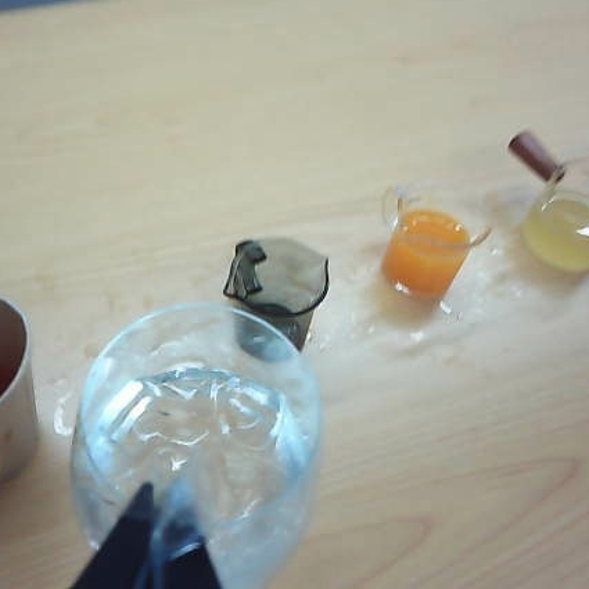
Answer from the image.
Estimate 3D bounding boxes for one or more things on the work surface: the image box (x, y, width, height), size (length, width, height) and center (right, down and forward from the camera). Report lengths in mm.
1. orange juice glass pitcher: [381, 186, 110, 112]; [112, 79, 52]; [95, -57, 467] mm

